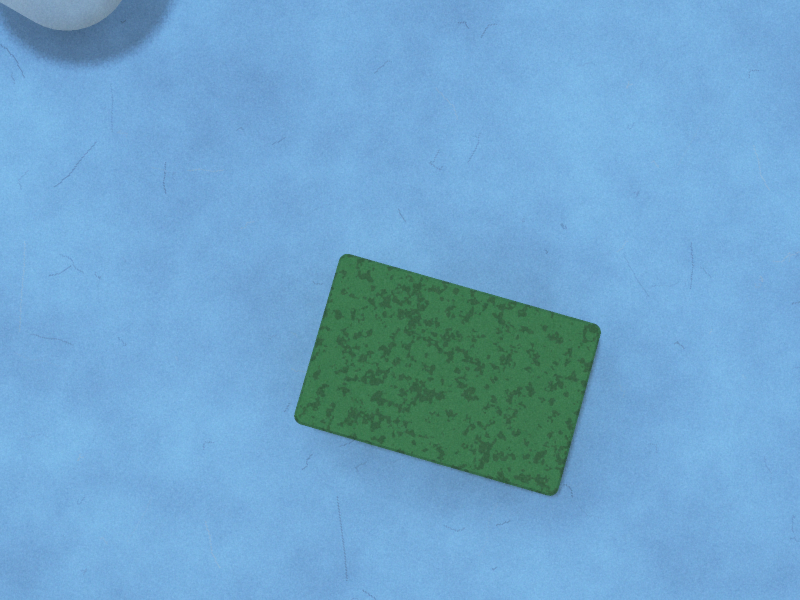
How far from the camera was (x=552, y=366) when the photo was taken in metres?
0.384

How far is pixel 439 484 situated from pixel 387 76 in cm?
17.0

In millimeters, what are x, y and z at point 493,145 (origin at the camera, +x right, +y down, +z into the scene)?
(39, -64, 424)

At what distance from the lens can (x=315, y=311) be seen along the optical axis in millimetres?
420

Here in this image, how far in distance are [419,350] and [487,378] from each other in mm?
28

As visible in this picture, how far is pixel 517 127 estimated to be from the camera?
1.394ft

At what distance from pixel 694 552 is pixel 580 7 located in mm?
230

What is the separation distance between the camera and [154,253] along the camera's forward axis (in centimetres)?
42.2

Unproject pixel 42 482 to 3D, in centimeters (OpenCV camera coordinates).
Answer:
(-14.5, 7.4, 41.5)

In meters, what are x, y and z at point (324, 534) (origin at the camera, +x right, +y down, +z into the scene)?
(-0.031, 0.095, 0.414)

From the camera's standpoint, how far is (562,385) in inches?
15.11

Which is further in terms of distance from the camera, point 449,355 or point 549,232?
point 549,232

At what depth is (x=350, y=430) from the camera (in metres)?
0.383

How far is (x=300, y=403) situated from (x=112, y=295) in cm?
9.8

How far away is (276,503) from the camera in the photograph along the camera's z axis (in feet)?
1.360

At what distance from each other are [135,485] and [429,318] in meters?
0.140

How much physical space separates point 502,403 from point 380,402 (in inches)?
1.80

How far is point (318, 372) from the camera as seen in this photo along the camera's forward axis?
1.261ft

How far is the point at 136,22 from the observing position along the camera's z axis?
428 millimetres
